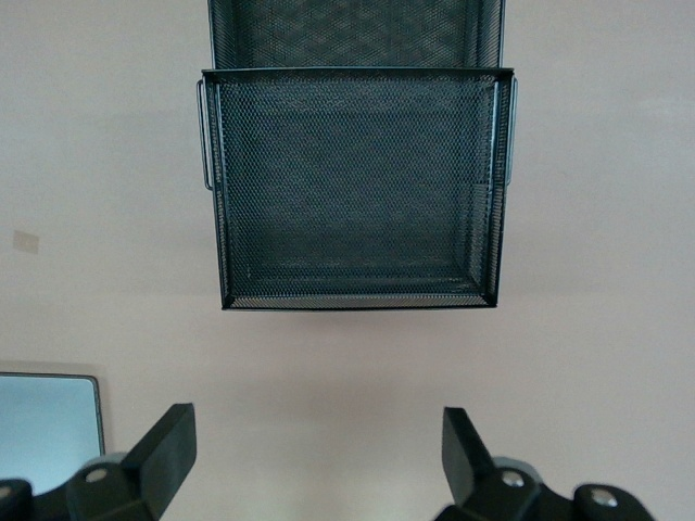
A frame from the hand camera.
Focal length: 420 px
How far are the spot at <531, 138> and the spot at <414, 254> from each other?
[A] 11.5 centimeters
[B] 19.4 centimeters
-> B
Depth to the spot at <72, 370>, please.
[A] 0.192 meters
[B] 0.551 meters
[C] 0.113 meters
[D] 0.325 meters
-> B
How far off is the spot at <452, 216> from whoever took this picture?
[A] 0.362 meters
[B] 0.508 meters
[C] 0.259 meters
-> B
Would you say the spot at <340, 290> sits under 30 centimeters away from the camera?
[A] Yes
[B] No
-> B
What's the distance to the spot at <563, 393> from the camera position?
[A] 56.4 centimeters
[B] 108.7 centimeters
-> A
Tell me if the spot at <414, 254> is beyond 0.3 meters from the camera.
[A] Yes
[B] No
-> A
